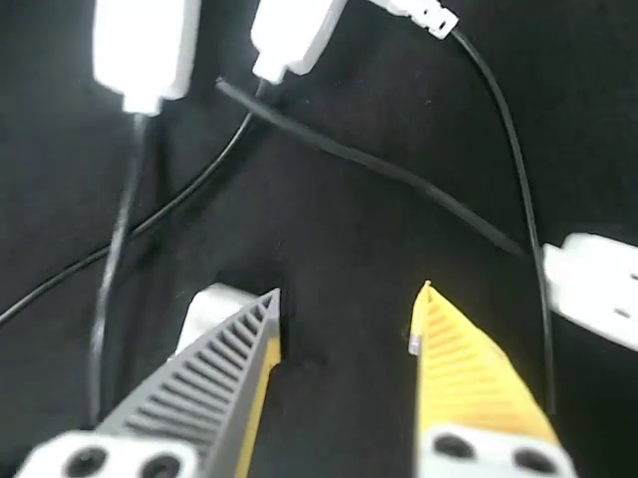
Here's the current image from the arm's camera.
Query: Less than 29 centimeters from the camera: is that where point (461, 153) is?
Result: Yes.
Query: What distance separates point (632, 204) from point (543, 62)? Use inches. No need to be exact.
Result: Roughly 2 inches.
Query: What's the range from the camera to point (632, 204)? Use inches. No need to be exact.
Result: Roughly 6 inches.
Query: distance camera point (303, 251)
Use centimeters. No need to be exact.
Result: Roughly 17 centimeters.
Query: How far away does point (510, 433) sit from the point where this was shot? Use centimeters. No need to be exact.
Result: Roughly 7 centimeters.
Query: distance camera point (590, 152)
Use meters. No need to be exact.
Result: Roughly 0.16 meters.
